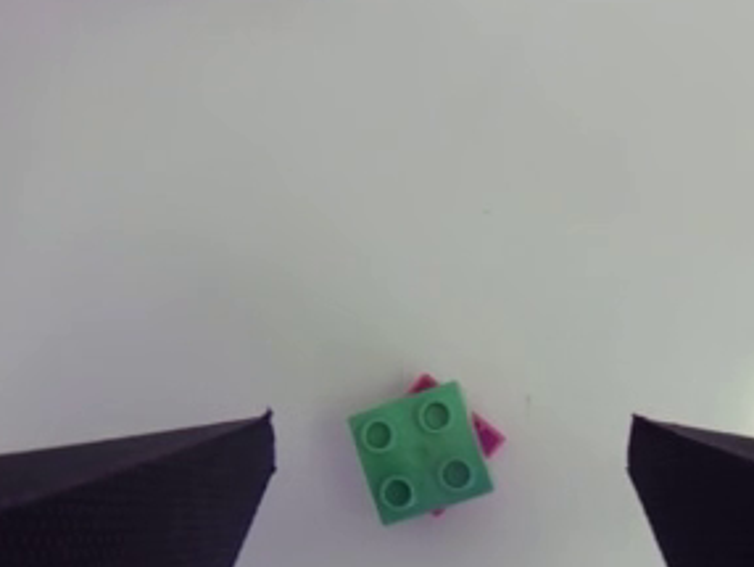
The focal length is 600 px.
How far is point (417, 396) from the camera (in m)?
0.16
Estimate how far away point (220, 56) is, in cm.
25.1
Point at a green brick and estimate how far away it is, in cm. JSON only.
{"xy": [425, 454], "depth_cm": 15.3}
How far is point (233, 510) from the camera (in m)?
0.10
